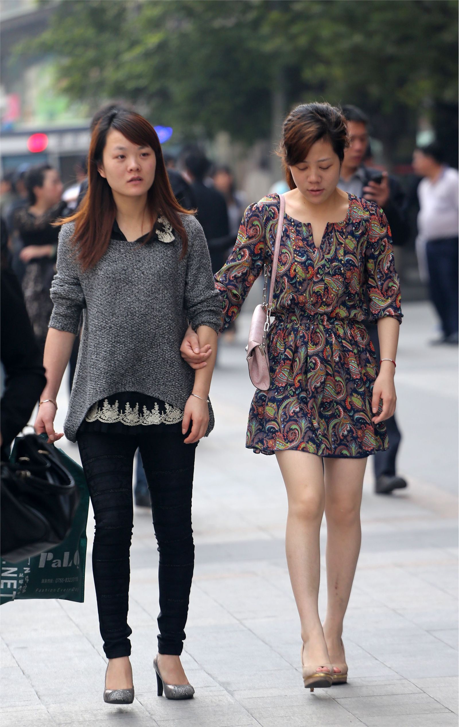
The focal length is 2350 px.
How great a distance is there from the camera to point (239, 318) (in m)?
34.0

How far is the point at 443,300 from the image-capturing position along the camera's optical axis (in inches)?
1046

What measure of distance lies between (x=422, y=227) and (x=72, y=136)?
22223 millimetres

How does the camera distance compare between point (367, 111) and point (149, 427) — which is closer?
point (149, 427)

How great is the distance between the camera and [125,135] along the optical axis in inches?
280

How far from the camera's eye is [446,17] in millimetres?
31906

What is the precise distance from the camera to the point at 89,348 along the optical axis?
23.4 ft

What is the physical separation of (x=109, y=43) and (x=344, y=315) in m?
41.5

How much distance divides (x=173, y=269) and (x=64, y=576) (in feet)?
3.26

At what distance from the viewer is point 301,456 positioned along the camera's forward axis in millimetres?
7395

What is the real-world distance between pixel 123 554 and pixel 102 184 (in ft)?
3.79

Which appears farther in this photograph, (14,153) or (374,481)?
(14,153)

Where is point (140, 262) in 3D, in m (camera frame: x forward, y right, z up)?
(7.09, -0.27, 0.31)

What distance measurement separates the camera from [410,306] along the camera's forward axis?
1439 inches

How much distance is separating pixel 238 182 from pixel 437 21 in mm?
41450

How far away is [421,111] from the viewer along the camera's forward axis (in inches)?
1400

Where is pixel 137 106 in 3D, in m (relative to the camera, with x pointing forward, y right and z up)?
(49.78, -1.96, 5.47)

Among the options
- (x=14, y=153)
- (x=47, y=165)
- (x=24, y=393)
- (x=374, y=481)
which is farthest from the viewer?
(x=14, y=153)

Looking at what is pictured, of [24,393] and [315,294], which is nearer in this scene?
[24,393]

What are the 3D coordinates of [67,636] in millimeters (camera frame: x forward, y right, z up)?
(8789, -607, -1024)

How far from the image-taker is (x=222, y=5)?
4172 centimetres

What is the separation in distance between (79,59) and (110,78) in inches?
83.3

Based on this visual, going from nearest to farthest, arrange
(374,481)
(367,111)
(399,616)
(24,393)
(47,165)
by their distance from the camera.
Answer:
(24,393)
(399,616)
(374,481)
(47,165)
(367,111)
